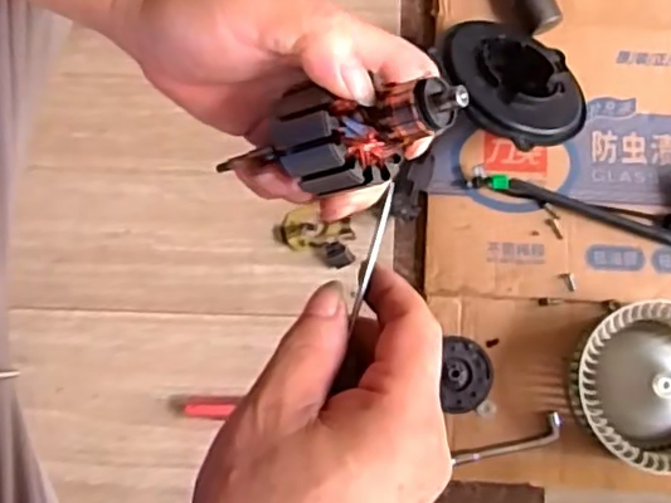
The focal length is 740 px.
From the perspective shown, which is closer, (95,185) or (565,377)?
(565,377)

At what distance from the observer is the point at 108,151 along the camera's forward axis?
784 mm

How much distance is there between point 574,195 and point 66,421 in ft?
1.80

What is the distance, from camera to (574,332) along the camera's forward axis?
70.8 cm

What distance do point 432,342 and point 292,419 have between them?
0.183 ft

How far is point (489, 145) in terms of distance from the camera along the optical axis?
29.02 inches

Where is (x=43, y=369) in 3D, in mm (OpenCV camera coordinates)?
(-285, 112, 769)

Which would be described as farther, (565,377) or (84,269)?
(84,269)

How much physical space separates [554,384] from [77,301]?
0.48 m

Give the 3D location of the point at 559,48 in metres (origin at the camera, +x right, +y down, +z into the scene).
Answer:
(0.233, -0.211, 0.736)

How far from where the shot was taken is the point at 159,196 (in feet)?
2.56

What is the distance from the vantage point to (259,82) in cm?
31.7

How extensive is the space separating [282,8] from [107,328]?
0.57 meters

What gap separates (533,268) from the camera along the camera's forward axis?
0.72 metres

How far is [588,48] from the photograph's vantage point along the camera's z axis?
2.412 feet

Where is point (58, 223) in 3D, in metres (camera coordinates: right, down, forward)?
(-0.280, -0.032, 0.783)

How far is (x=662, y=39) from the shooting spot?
2.393 feet

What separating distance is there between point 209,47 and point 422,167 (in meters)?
0.47

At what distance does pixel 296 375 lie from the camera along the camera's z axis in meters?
0.26

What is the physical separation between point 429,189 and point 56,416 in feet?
1.41
